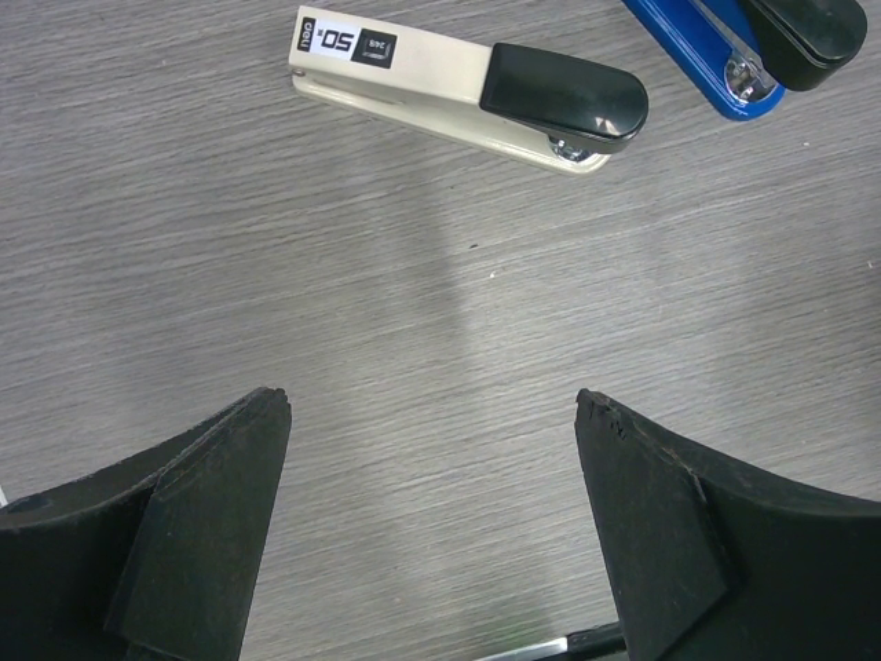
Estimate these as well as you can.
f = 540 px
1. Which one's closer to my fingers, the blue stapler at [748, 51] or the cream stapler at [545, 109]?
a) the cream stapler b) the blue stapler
a
